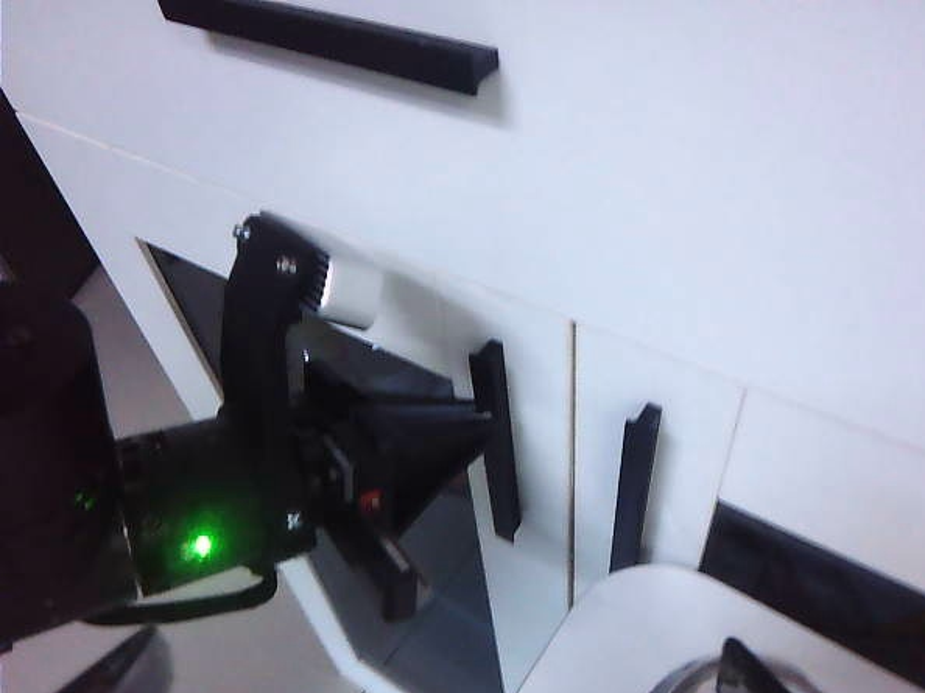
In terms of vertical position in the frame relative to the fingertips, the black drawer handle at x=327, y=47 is further up.
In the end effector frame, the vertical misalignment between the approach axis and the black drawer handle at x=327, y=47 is 50 millimeters up.
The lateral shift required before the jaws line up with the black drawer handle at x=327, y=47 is 54 millimeters to the left.
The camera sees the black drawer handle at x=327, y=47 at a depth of 235 millimeters.
